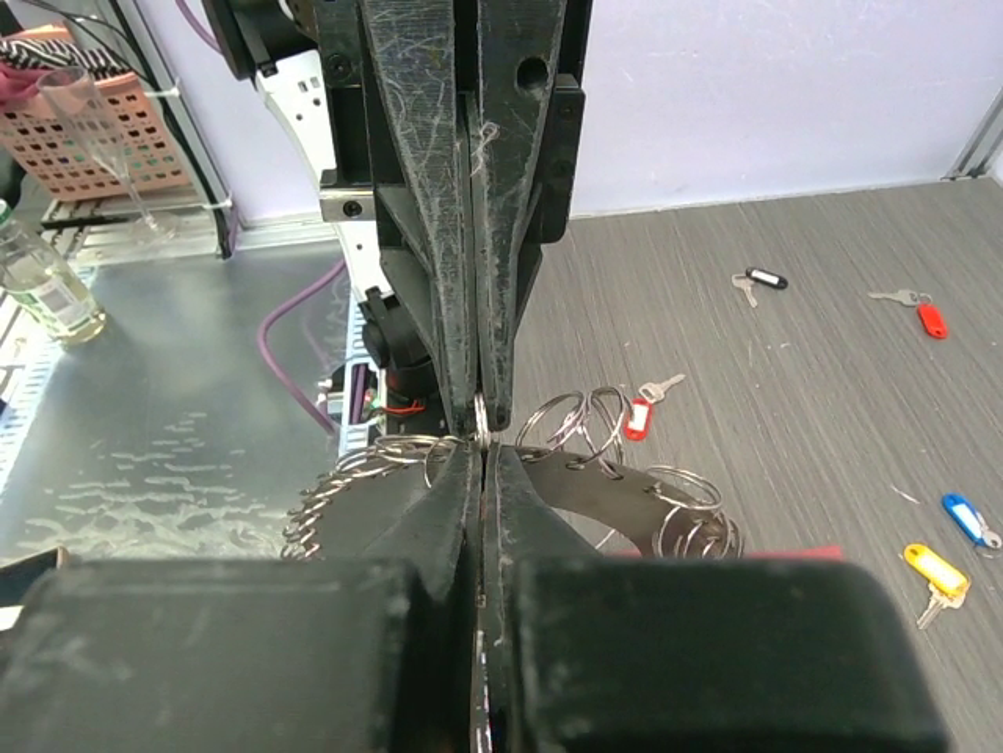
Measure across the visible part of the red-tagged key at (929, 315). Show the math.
Actual span ≈ 4.5 cm
Endpoints: (923, 302), (941, 338)
Span in the image = sqrt((941 - 923)^2 + (338 - 302)^2) = 40 px
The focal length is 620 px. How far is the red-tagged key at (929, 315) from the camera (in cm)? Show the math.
Distance from the camera = focal length * actual span / span in the image = 620 * 4.5 / 40 = 69.8 cm
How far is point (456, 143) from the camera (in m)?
0.14
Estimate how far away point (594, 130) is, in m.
0.77
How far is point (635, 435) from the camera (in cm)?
59.4
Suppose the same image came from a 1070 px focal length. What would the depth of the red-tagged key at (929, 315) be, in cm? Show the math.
Distance from the camera = focal length * actual span / span in the image = 1070 * 4.5 / 40 = 120.4 cm
